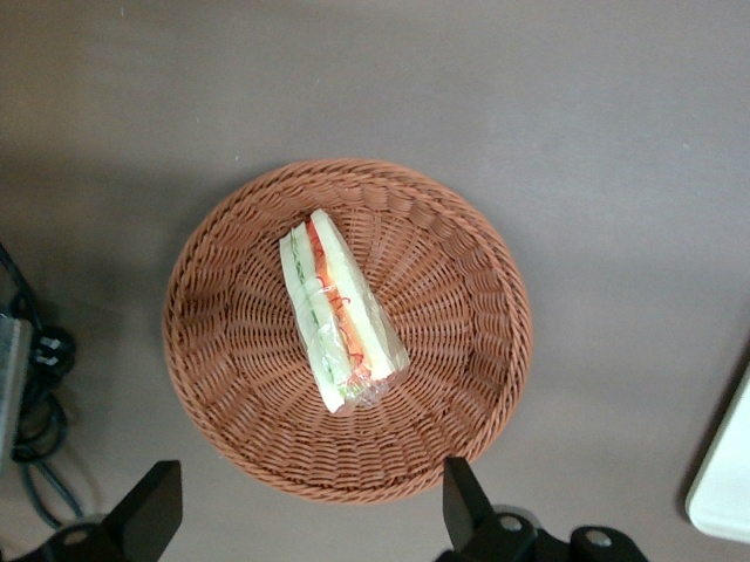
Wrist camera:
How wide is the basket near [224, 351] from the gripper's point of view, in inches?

It measures about 11in.

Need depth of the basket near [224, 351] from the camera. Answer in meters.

Around 0.41m.

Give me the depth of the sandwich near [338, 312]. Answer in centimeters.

That's 32cm.

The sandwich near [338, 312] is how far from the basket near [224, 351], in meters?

It's about 0.15m.

